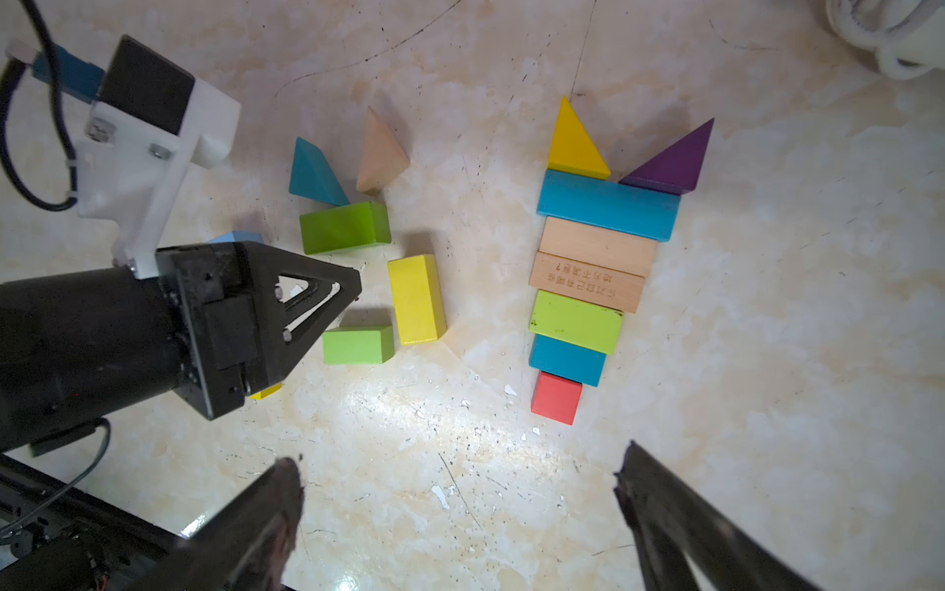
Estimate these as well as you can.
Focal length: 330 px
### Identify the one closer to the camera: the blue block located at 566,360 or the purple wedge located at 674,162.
The purple wedge

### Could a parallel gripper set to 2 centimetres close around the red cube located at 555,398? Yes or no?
No

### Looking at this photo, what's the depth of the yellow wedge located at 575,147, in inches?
8.5 inches

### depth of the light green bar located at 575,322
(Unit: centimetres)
23.7 centimetres

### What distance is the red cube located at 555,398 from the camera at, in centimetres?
24.3 centimetres

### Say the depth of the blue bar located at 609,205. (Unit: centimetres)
22.8 centimetres

